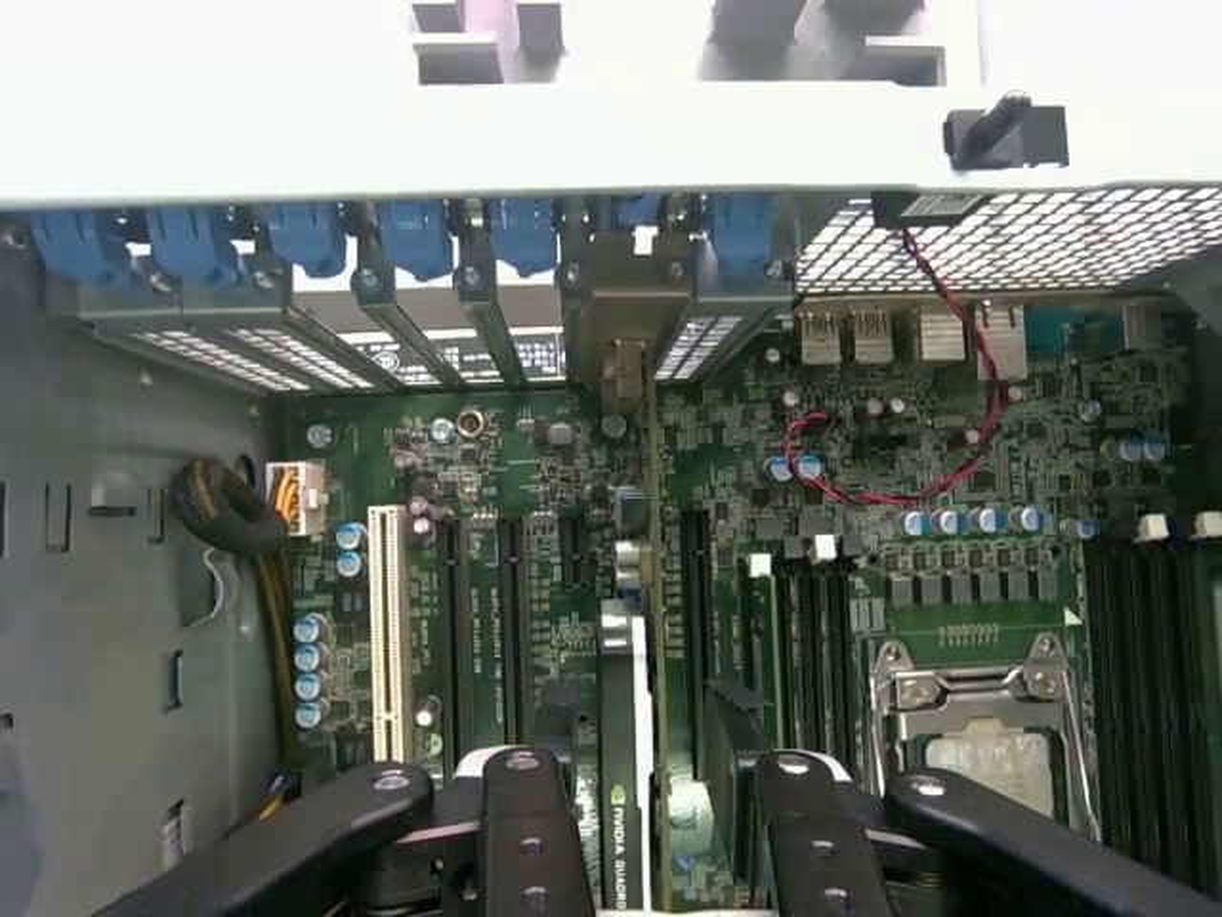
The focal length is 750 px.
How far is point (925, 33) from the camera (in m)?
0.290
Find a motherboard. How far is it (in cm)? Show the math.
Location: (527, 553)
Endpoints: (296, 635), (1087, 595)
Size in the image = √((1087 - 296)² + (635 - 595)²) = 792 px
Actual size ≈ 27.2 cm
Distance = focal length × actual size / size in the image = 750 × 27.2 / 792 = 25.8 cm
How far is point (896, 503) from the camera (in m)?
0.262
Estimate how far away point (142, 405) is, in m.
0.181
